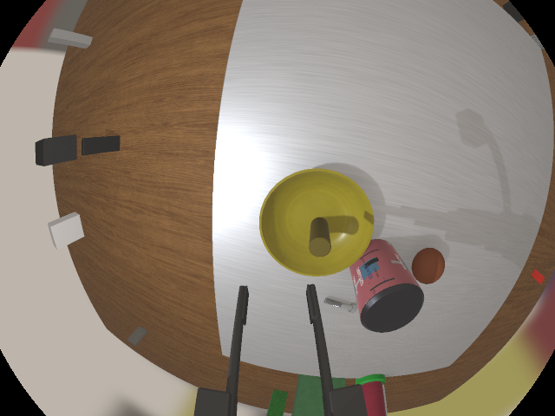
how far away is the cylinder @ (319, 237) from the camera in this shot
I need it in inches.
The scene depth at the cylinder @ (319, 237) is 7.5 inches.

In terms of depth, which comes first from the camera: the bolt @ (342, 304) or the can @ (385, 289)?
Looking at the bolt @ (342, 304) and the can @ (385, 289), the camera sits closer to the can.

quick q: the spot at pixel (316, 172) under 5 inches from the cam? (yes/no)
No.

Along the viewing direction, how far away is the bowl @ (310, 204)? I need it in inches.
From the viewpoint of this photo, the bowl @ (310, 204) is 9.8 inches away.

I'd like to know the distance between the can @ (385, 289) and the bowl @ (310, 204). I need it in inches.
In the real scene, the can @ (385, 289) and the bowl @ (310, 204) are separated by 5.5 inches, point to point.

